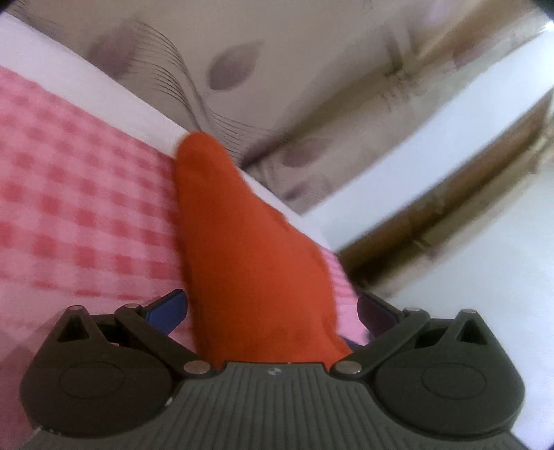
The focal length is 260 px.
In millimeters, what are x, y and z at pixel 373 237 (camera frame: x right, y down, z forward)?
(421, 36, 1037)

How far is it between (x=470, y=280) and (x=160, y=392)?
1635mm

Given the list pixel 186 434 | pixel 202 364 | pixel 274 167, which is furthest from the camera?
pixel 274 167

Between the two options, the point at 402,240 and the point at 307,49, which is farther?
the point at 402,240

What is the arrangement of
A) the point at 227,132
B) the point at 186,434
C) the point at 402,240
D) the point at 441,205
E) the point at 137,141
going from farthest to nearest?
the point at 402,240
the point at 441,205
the point at 227,132
the point at 137,141
the point at 186,434

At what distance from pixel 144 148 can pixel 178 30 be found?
0.160 m

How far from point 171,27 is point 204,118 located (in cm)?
14.7

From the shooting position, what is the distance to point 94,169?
5.02 inches

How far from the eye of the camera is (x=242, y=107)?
1.133 feet

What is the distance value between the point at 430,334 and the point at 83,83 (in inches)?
11.10

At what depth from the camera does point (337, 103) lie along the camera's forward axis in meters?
0.386

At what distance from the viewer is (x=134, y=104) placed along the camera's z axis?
0.212 m

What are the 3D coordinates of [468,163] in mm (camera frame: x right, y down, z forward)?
(770, -260, 779)

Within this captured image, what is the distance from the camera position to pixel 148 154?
19.2 cm

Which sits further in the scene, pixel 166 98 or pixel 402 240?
pixel 402 240

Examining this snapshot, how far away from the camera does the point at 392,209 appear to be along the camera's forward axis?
87.0cm

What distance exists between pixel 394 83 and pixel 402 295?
1380 mm

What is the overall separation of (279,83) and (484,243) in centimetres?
146.4

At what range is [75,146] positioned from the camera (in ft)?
0.389

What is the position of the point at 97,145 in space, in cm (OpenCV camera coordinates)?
(-12.0, -5.7, 13.9)

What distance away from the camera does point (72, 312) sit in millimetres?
73

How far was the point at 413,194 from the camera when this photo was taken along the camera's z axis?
0.832 m

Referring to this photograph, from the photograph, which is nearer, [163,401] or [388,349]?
[163,401]
